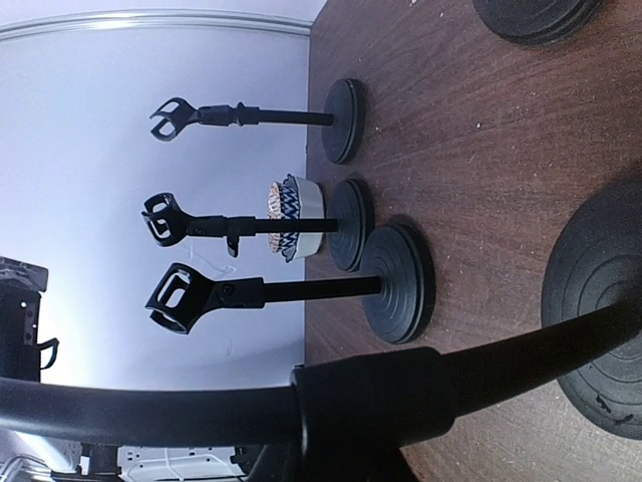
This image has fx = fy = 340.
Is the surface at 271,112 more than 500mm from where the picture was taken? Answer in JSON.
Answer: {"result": false}
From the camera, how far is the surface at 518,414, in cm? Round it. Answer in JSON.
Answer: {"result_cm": 17}
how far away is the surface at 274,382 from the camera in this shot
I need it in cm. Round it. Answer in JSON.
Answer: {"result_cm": 66}
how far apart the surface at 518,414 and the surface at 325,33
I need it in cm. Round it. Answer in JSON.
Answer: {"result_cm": 58}
